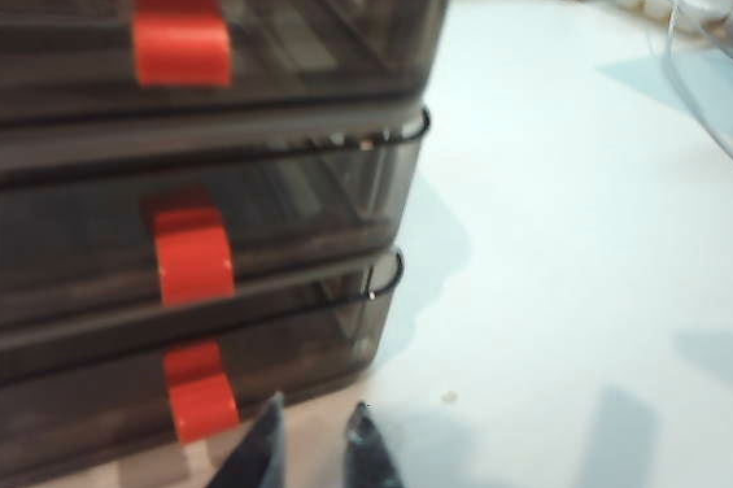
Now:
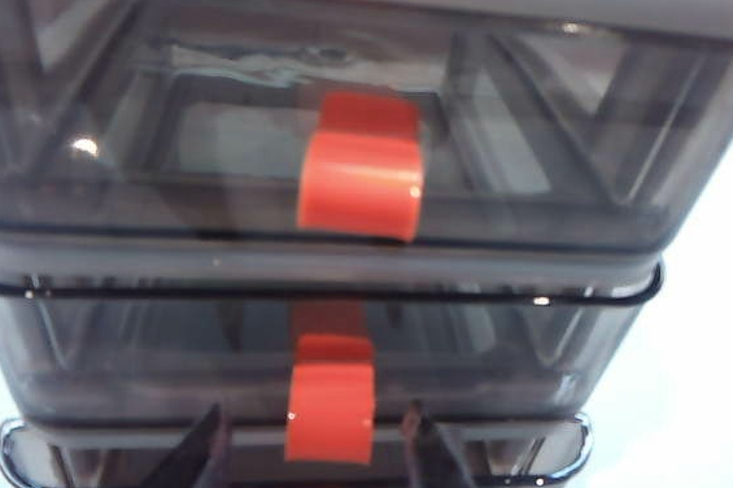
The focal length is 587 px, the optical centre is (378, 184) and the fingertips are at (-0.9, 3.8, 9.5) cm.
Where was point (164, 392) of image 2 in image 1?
[33, 295]
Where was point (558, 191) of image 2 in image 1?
[344, 65]
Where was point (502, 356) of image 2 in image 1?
[327, 217]
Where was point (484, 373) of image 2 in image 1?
[315, 231]
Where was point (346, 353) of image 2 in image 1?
[197, 222]
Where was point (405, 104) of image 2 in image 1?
out of view
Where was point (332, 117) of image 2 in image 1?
[148, 1]
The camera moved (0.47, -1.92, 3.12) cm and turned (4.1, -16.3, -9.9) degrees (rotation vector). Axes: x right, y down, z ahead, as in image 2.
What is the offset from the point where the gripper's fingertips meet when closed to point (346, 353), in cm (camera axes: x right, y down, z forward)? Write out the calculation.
Same point in image 1: (197, 222)
Lens distortion: small
Corrected for the turn = (197, 222) rotated by (-4.1, 16.3, 9.9) degrees = (361, 245)
Shift in y = 245 − 353 = -108 px
Pixels from centre = 245 − 184 = 61 px
Depth = (focal length × move down − pixels from centre × move ahead) / shift = (587 × (-1.92) − 61 × 3.12) / (-108) = (-1127.04 − 190.32) / (-108) = -1317.36 / (-108) = 12.2 cm
Right of the camera = (x − centre x) × depth / focal length = (346 − 378) × 12.2 / 587 = -0.7 cm
Down from the camera = (y − centre y) × depth / focal length = (353 − 184) × 12.2 / 587 = 3.5 cm
Offset = (right, down, depth) − fingertips = (-0.7, 3.5, 12.2) − (-0.9, 3.8, 9.5) = (0.2, -0.3, 2.7) cm
Is that point where the fingertips would close? no
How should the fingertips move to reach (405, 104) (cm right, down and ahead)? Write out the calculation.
Same point in image 1: out of view, so can't triangulate
Depth by eye ≈ 8.8 cm
Right of the camera = (x − centre x) × depth / focal length = (405 − 378) × 8.8 / 587 = 0.4 cm
Down from the camera = (y − centre y) × depth / focal length = (104 − 184) × 8.8 / 587 = -1.2 cm
Offset = (right, down, depth) − fingertips = (0.4, -1.2, 8.8) − (-0.9, 3.8, 9.5) = (1.3, -5.0, -0.7) cm
Is that point where the fingertips would close? no
